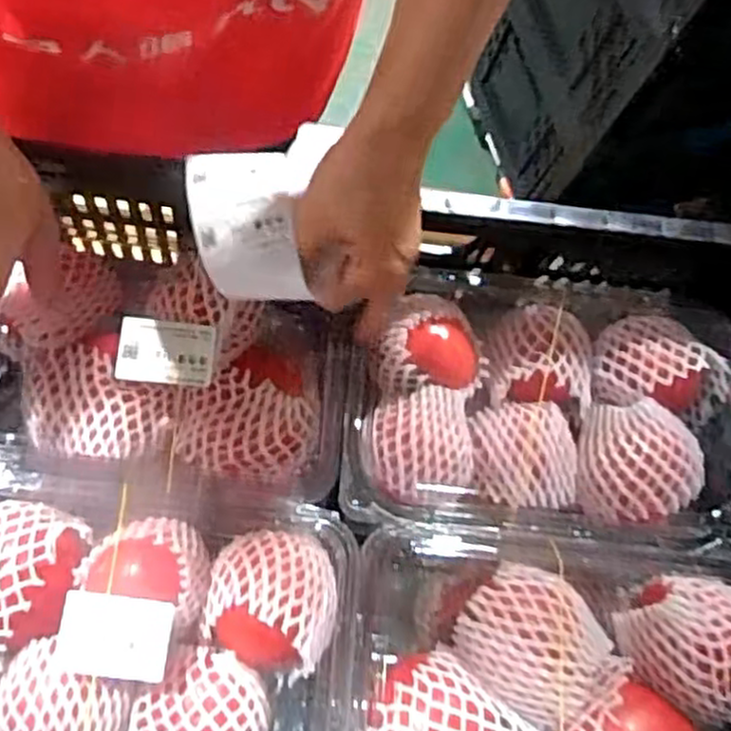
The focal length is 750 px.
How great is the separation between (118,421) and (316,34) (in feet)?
1.07

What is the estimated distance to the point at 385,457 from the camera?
0.50 meters

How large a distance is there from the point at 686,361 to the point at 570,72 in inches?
24.38

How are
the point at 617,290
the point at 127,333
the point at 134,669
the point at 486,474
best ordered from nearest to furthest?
the point at 134,669 < the point at 127,333 < the point at 486,474 < the point at 617,290

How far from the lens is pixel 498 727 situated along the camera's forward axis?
45.6 cm

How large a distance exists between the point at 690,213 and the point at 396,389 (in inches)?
40.27

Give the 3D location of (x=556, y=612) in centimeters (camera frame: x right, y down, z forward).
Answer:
(11.1, 14.5, 47.3)

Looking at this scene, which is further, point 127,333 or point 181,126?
point 181,126

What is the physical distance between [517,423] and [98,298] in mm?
296

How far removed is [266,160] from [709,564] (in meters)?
0.39

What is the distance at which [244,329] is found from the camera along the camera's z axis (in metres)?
0.51

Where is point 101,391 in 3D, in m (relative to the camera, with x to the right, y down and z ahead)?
(-0.169, 0.015, 0.467)

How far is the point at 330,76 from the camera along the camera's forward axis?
0.63 meters

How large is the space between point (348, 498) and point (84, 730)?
0.20 m

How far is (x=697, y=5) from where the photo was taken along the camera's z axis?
75.3 centimetres

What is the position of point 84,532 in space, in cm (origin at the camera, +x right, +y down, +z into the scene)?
(-17.8, 10.3, 46.6)

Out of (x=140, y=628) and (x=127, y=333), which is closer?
(x=140, y=628)

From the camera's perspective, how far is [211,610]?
455mm

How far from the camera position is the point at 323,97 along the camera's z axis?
2.132ft

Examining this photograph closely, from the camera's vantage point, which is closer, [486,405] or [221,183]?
[221,183]

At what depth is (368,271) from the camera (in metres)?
0.42

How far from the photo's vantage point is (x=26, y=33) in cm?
45.0

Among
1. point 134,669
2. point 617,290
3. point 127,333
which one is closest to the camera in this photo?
point 134,669
